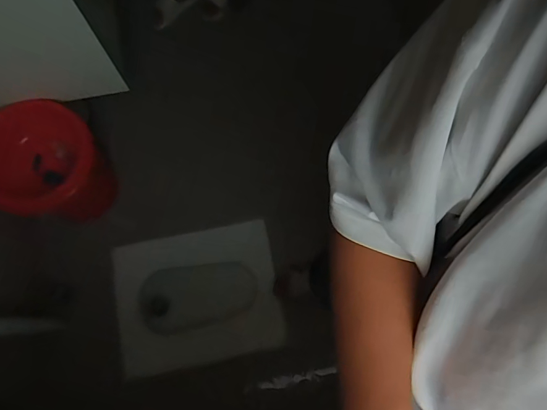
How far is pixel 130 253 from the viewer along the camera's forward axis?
1.520 m

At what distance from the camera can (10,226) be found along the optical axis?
4.404 ft

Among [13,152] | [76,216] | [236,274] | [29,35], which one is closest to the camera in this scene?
[29,35]

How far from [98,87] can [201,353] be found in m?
0.979

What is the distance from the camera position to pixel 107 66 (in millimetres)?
1224

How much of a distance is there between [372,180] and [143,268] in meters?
1.376

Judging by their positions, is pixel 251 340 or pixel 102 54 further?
pixel 251 340

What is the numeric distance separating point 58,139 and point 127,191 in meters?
0.279

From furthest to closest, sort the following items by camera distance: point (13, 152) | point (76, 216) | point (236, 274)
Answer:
point (236, 274) > point (76, 216) > point (13, 152)

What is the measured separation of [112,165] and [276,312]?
784mm

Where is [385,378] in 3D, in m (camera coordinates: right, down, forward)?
(0.090, 0.139, 0.322)

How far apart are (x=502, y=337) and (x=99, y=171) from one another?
139.1 centimetres

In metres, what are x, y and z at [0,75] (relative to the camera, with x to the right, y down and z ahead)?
(-0.821, -0.389, 1.211)

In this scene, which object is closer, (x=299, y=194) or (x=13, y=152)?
(x=13, y=152)

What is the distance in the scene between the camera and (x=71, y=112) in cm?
126.9

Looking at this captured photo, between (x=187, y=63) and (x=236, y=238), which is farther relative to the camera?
(x=236, y=238)

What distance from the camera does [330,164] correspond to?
339mm

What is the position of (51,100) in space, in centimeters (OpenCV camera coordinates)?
(-68.1, -32.0, 123.7)

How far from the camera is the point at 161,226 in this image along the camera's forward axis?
5.021ft

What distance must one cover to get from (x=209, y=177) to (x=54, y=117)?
1.749 ft

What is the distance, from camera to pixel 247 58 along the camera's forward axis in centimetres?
139.7

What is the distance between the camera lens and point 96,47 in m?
1.178

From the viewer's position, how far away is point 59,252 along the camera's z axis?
142.6cm
